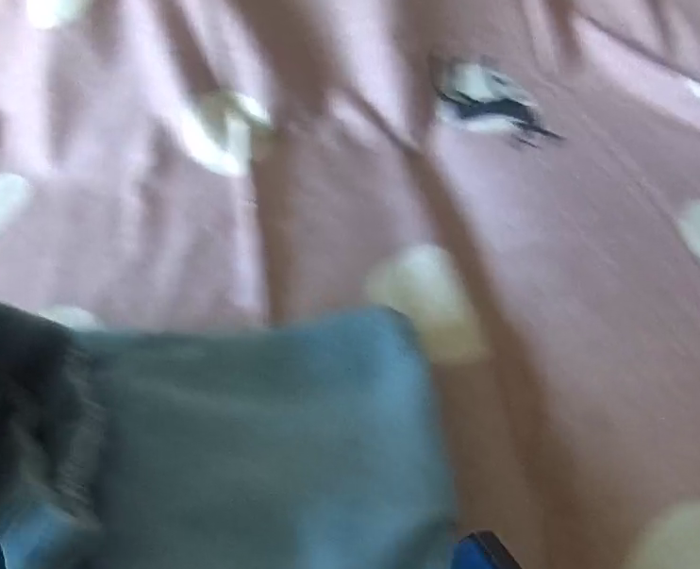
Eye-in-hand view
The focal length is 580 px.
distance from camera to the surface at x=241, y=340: 22.7 centimetres
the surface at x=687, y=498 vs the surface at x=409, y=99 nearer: The surface at x=687, y=498
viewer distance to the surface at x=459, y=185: 34.2 centimetres
